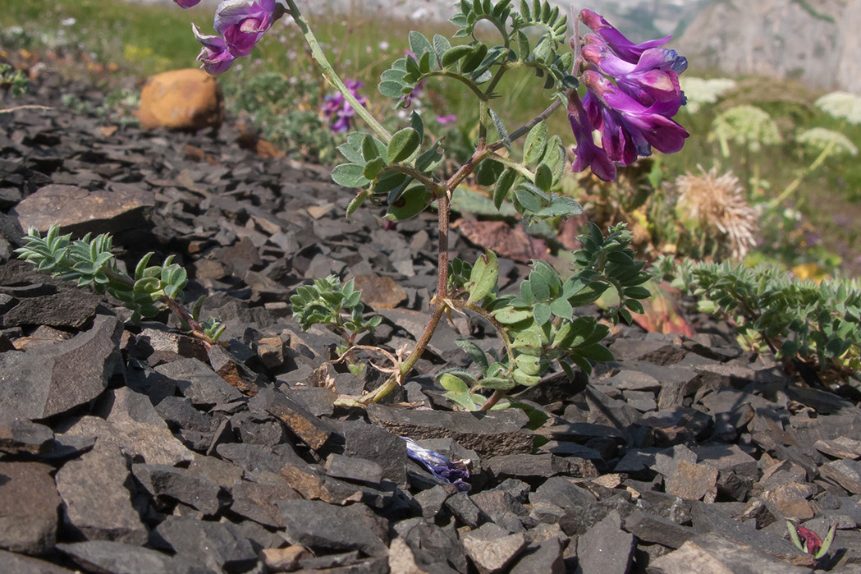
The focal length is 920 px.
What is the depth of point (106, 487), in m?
0.213
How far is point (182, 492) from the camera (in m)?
0.224
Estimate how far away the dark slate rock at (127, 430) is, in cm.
24.3
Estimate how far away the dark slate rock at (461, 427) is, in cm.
26.6
